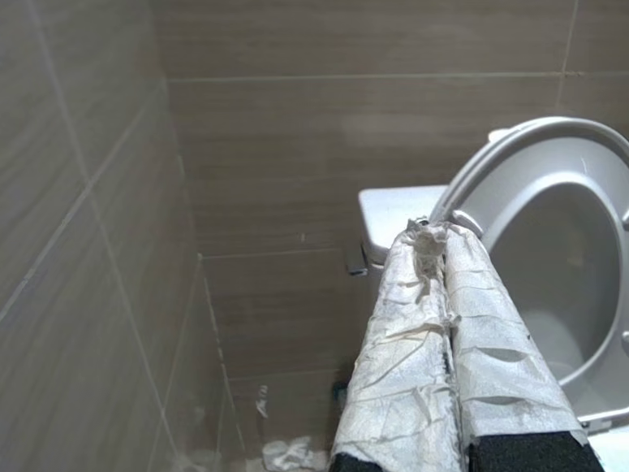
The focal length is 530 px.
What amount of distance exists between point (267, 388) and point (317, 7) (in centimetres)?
78.7

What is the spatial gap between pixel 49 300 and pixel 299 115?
20.77 inches

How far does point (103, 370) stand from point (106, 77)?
0.985 ft

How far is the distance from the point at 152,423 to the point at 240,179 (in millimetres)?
420

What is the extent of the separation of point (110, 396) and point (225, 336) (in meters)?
0.573

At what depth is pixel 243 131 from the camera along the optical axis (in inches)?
34.14

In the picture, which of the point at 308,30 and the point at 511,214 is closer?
the point at 511,214

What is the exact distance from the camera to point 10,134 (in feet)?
1.296

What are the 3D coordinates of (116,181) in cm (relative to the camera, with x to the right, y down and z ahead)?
(-20.5, -5.6, 59.6)

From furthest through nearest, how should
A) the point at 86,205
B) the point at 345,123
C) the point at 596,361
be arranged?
the point at 345,123
the point at 596,361
the point at 86,205

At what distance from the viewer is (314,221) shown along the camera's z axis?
37.96 inches

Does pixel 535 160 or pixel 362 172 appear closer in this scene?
pixel 535 160

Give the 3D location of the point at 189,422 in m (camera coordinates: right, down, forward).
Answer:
(-0.186, 0.285, 0.820)

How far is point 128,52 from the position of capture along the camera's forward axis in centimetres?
66.7

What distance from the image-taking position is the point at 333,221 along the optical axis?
0.966 m

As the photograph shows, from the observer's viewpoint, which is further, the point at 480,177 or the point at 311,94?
the point at 311,94

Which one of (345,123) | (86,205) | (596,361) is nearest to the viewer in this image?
(86,205)

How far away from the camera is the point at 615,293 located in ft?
2.179

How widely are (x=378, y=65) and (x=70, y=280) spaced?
0.556m

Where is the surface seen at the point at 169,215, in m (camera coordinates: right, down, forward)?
(-0.202, -0.027, 0.792)

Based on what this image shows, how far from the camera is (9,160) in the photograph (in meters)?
0.389

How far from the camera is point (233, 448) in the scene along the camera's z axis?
1160 millimetres

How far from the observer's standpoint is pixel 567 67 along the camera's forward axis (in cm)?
82.2
